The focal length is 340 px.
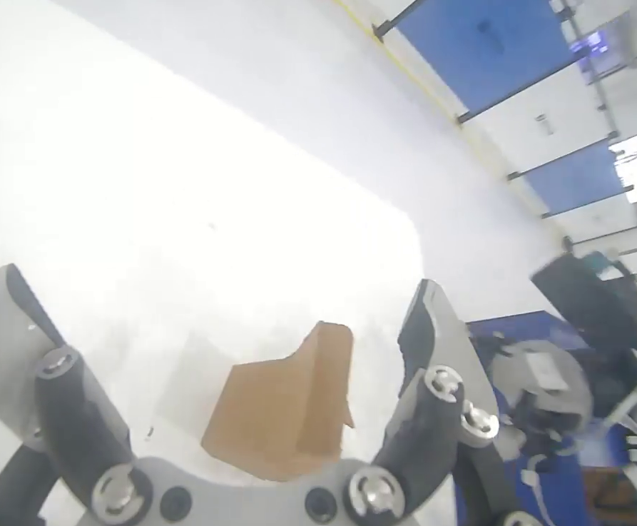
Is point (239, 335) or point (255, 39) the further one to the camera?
point (255, 39)

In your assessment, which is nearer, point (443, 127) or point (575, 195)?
point (443, 127)

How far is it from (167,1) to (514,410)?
1.884m

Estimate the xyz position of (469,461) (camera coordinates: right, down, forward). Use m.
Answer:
(0.034, 0.045, 0.083)

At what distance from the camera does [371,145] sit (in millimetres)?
2364

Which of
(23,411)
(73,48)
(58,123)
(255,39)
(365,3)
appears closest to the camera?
(23,411)

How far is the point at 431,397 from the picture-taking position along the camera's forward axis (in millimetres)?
85

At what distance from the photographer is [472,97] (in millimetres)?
3571

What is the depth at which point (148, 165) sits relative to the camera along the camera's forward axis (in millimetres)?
318

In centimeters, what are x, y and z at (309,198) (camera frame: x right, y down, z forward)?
(-1.3, -9.5, 50.7)

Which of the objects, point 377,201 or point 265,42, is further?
point 265,42

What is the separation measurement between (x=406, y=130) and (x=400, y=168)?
449mm

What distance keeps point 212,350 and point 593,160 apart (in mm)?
5220

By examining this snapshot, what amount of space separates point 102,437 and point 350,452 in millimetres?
416

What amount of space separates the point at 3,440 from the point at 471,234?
341.6cm

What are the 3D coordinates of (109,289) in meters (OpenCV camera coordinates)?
(-0.173, 0.022, 0.258)

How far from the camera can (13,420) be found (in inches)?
2.39

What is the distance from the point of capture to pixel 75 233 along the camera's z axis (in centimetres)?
24.8

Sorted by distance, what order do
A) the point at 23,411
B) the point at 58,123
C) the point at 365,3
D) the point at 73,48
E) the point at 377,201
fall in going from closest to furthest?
the point at 23,411 → the point at 58,123 → the point at 73,48 → the point at 377,201 → the point at 365,3

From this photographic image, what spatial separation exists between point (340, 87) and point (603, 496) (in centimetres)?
229.0

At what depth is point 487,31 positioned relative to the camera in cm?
298.4

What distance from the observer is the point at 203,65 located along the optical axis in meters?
1.451

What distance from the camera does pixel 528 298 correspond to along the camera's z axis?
4008 millimetres
